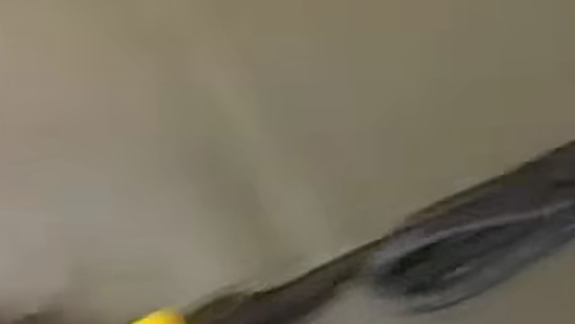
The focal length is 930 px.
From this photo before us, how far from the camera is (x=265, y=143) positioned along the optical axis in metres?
0.292

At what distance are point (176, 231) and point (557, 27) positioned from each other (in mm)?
138

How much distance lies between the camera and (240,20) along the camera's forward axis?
29.7 cm

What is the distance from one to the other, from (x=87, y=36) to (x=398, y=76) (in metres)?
0.098

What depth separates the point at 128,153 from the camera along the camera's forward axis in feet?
0.931

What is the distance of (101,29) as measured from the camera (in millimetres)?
290

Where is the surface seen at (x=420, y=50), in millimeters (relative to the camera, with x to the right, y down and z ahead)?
(43, -36, 300)

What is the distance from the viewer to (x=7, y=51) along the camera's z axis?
284mm

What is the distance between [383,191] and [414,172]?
0.012m

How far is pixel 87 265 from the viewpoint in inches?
10.79

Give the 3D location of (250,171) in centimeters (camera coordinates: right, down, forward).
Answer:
(-1.2, 0.3, 29.0)

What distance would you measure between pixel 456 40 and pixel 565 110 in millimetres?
41

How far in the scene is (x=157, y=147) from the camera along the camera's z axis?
0.939 ft

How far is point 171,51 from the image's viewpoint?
0.960 feet

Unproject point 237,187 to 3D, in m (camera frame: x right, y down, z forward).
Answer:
(-0.016, 0.008, 0.288)

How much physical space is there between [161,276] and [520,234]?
10.8cm

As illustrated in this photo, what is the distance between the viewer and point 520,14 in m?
0.300
